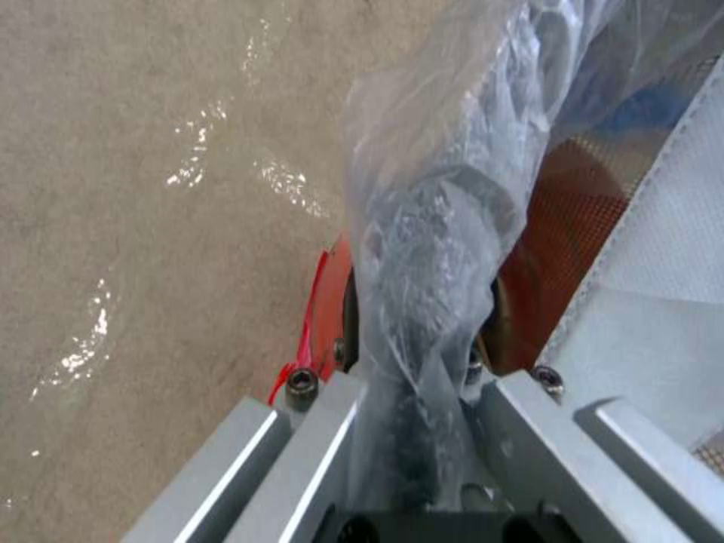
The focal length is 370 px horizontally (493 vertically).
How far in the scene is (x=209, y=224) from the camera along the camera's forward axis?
1.453 ft

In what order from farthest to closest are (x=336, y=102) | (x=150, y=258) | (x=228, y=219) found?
(x=336, y=102) > (x=228, y=219) > (x=150, y=258)

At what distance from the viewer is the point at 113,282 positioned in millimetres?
392

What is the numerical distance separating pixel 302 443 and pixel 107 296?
40.3 centimetres

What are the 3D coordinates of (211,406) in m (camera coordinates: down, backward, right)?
(0.107, -0.388, -0.158)

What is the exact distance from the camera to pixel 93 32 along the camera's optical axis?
463 millimetres

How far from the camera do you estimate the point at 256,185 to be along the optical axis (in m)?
0.478

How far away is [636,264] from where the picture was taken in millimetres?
127

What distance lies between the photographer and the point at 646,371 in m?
0.146

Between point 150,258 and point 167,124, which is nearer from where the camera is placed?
point 150,258

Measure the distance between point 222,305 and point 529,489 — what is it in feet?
1.293

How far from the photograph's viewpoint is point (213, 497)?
6.3 centimetres

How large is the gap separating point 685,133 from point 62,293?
0.483m

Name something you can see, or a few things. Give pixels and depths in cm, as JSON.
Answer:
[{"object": "bin", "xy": [562, 226], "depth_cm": 14.1}]

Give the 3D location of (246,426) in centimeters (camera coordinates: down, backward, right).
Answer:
(2.4, -7.7, -2.4)

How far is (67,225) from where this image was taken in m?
0.392

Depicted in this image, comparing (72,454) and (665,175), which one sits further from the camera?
(72,454)

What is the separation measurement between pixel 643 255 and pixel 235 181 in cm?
43.7
